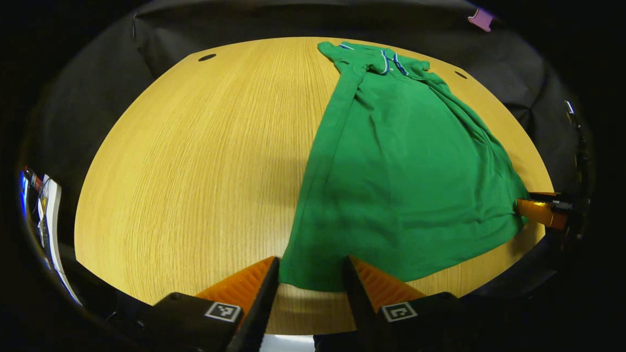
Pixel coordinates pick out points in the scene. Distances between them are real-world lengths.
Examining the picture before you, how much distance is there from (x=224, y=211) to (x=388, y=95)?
0.821 feet

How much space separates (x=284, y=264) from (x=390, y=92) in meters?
0.268

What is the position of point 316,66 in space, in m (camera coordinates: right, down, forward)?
(0.006, -0.211, 0.240)

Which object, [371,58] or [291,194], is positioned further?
[371,58]

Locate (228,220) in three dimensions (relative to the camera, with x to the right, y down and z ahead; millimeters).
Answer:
(-71, 42, 128)

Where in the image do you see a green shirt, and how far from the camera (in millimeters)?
(400, 172), 149 millimeters

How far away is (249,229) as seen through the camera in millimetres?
127

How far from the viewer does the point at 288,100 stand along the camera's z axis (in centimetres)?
19.1

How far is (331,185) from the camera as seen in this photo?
0.145 metres

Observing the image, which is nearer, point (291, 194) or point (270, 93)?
point (291, 194)

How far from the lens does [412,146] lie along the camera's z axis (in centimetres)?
16.5

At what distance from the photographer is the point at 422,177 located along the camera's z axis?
14.9cm

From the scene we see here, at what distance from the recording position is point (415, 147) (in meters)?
0.165

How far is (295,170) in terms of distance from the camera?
0.493 ft

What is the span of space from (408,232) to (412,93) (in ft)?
0.752

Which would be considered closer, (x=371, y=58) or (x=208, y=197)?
(x=208, y=197)

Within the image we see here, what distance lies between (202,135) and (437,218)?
268 millimetres

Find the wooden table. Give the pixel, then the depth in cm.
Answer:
(193, 161), 15.0 cm

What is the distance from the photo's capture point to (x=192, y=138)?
6.44 inches
